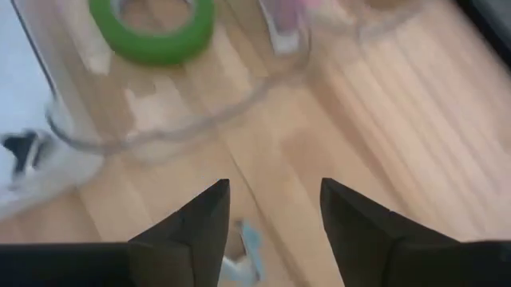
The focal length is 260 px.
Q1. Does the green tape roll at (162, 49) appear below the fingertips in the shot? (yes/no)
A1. no

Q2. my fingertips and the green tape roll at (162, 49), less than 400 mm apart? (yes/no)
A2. yes

